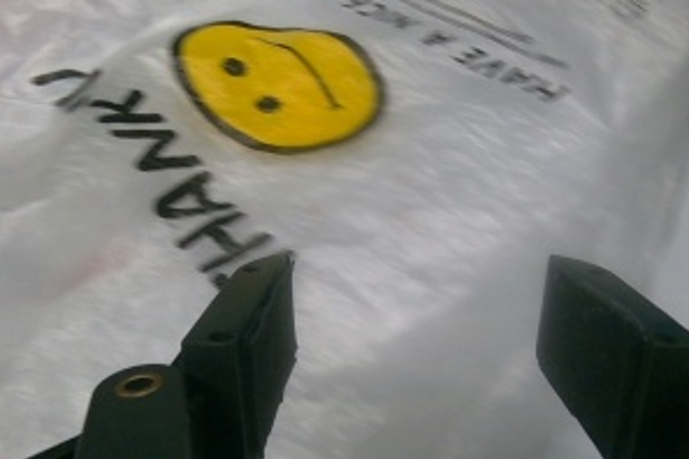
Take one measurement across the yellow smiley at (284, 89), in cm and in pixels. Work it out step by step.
Physical size: about 10.1 cm
Opposite edges: (178, 77), (383, 101)
Size in pixels = sqrt((383 - 178)^2 + (101 - 77)^2) = 206 px
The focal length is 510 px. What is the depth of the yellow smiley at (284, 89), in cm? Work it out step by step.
Distance from the camera = focal length * physical size / size in pixels = 510 * 10.1 / 206 = 25.0 cm
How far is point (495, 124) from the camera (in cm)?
22.2
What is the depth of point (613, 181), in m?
0.201
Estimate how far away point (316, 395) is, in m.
0.136
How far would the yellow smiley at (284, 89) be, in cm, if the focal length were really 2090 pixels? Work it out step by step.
Distance from the camera = focal length * physical size / size in pixels = 2090 * 10.1 / 206 = 102.5 cm
